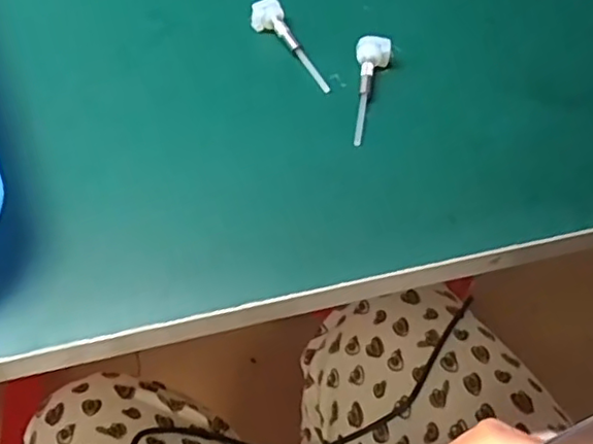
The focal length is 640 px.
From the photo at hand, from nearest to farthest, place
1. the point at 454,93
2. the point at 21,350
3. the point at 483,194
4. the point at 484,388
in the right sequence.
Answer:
1. the point at 21,350
2. the point at 483,194
3. the point at 454,93
4. the point at 484,388

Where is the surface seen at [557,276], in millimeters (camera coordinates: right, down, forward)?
(425, 89, 1034)

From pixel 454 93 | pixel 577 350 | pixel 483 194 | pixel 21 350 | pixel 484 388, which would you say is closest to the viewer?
pixel 21 350

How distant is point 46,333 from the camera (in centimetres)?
26.1

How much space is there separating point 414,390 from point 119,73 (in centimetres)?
32.6

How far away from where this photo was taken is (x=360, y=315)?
57.5cm

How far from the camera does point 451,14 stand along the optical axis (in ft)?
1.256

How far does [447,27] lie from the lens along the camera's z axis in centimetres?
37.6

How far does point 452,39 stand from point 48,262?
0.821 ft

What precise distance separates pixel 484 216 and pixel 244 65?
0.500ft

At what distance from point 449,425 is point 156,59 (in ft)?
1.097

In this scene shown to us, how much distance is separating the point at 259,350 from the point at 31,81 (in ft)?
2.390

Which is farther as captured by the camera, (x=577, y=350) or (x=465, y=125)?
(x=577, y=350)

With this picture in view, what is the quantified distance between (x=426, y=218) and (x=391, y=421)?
9.69 inches

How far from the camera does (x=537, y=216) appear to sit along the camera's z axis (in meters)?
0.312

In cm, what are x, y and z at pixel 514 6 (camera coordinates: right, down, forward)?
(13.2, -13.1, 38.7)

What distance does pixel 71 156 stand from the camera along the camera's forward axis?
0.313 meters

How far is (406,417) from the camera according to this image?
1.615ft

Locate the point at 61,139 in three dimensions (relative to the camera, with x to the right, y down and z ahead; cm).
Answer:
(-11.6, -4.1, 31.8)

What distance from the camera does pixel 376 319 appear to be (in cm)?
56.3

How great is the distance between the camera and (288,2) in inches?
15.20

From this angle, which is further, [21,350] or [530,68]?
[530,68]

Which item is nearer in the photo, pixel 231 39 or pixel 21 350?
pixel 21 350
